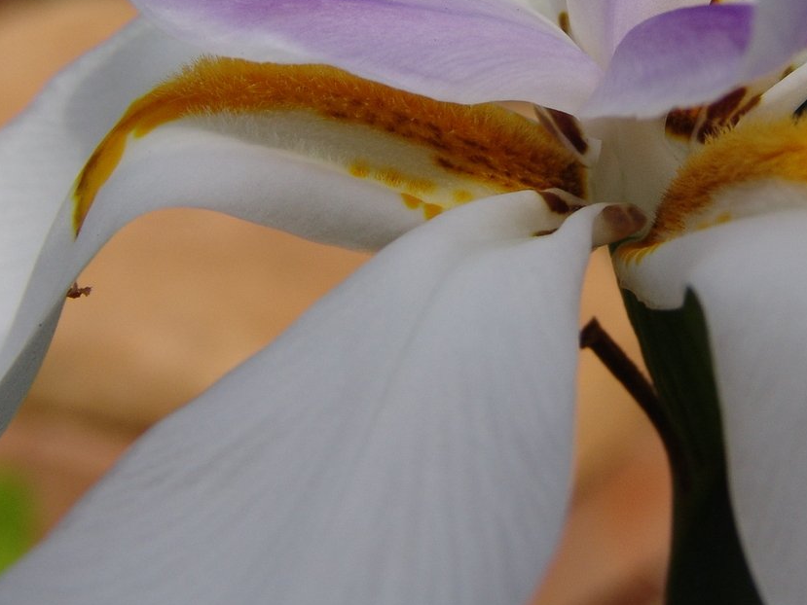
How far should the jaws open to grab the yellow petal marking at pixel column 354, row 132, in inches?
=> 0.2
